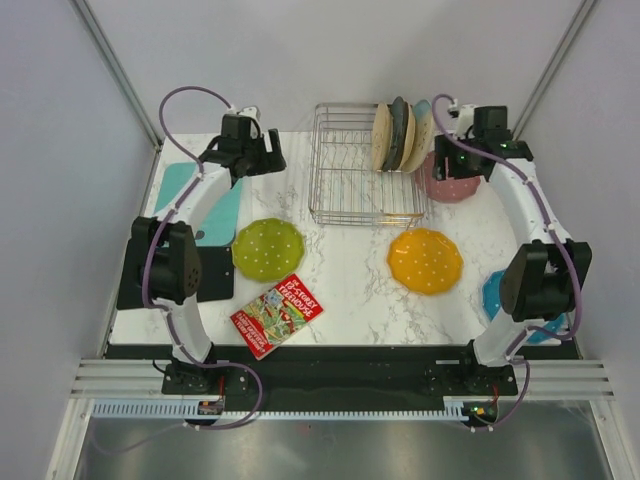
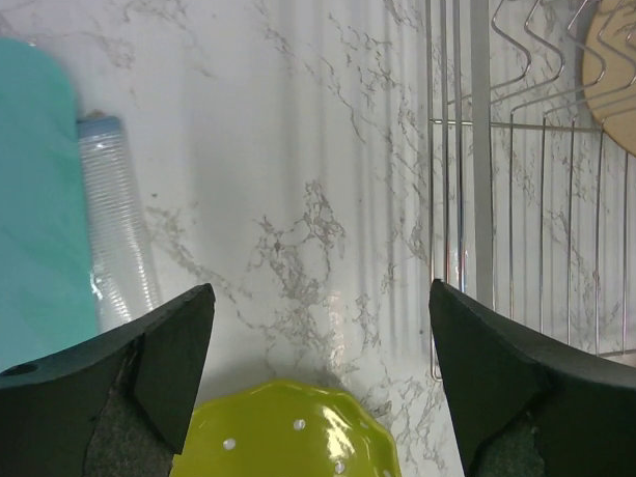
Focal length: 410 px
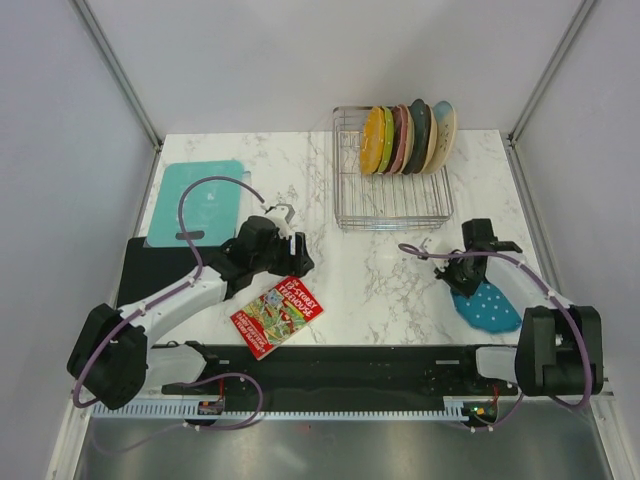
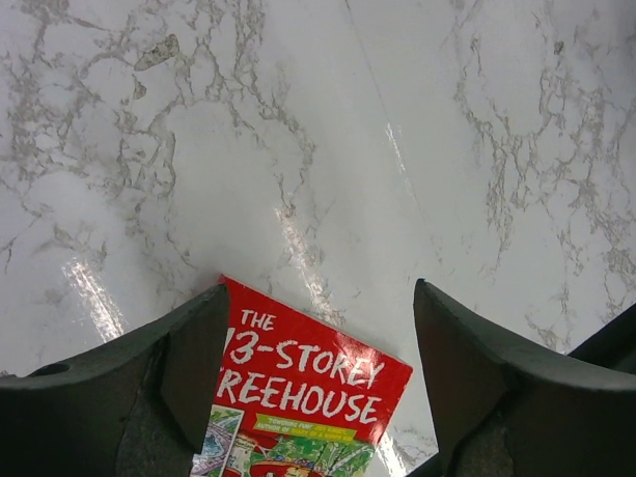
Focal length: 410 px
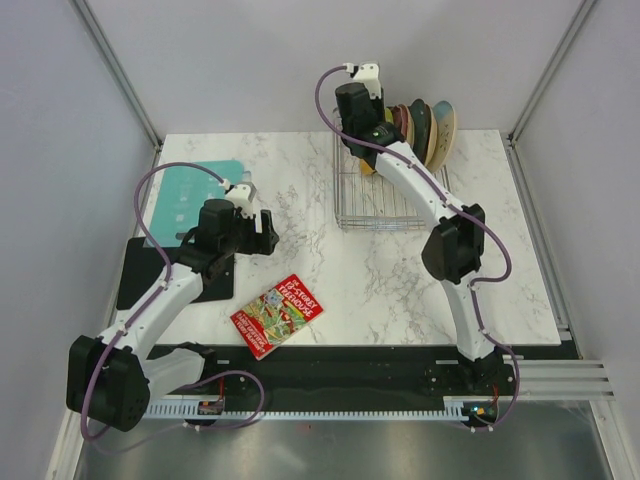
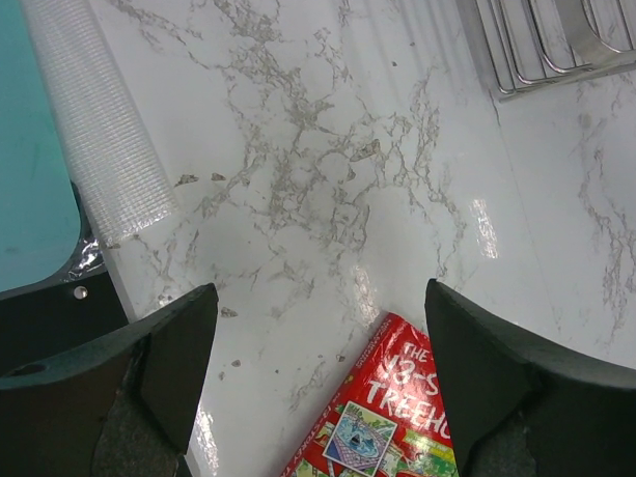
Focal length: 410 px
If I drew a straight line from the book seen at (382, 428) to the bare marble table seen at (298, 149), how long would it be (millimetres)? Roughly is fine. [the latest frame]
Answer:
It comes to 197 millimetres.
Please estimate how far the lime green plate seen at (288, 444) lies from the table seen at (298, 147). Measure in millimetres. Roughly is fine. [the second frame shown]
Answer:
Around 214 millimetres, point to point.
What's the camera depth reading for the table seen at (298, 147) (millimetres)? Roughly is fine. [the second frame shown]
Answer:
Roughly 296 millimetres from the viewpoint.
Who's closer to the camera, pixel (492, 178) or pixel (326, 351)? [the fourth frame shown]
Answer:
Pixel (326, 351), I think.
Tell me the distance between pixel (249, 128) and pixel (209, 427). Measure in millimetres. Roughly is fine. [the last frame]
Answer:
Straight line: 200 millimetres.
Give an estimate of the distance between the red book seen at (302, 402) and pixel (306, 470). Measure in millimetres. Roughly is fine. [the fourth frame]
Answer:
That's roughly 40 millimetres.
